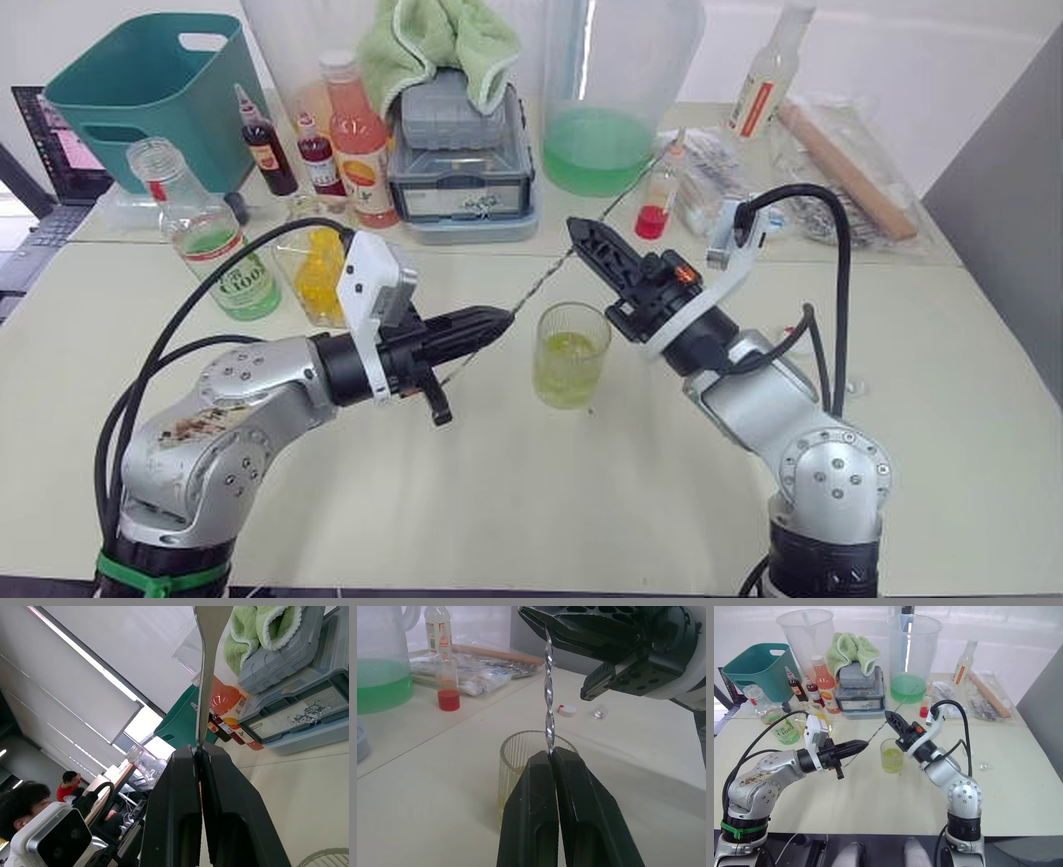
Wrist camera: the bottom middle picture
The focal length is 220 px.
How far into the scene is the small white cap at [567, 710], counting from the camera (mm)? 432 mm
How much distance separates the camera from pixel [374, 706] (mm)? 350 mm
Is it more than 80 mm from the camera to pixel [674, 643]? yep
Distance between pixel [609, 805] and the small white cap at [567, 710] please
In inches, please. 15.0 in
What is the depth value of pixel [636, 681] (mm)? 138 mm
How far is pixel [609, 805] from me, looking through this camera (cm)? 6.1 cm
